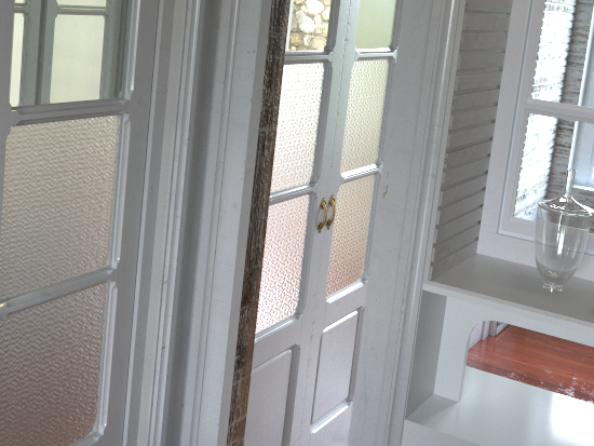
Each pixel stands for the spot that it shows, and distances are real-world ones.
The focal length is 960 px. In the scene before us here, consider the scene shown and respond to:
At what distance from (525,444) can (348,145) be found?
54.9 inches

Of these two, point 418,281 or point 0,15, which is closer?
point 0,15

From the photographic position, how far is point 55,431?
7.55ft

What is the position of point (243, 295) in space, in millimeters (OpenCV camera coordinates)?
(-147, 198, 2673)

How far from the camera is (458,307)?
2418mm

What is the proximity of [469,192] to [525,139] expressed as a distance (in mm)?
220

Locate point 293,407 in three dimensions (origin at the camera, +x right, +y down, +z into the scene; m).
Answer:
(-0.01, 0.64, 3.40)

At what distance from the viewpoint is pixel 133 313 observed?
2441mm

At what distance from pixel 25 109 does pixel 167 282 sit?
25.8 inches

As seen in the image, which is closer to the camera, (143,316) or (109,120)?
(109,120)

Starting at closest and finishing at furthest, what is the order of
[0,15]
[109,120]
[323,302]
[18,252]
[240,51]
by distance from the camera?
[0,15] → [18,252] → [109,120] → [240,51] → [323,302]

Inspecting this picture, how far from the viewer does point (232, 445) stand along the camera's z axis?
281cm

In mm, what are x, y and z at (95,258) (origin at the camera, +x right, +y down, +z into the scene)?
(-475, 83, 2282)

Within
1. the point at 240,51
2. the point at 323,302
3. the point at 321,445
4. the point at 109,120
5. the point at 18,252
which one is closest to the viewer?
the point at 18,252

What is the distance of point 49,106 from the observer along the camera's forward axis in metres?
2.02

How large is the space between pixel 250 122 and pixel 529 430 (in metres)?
1.01

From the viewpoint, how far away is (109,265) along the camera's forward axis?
7.66ft

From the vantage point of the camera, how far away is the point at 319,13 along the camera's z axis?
297 cm

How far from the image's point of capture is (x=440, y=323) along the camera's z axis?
95.3 inches

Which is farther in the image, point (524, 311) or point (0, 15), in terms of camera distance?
point (524, 311)

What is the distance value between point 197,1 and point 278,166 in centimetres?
80

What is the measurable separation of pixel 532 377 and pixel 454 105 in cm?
311

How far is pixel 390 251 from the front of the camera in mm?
2267
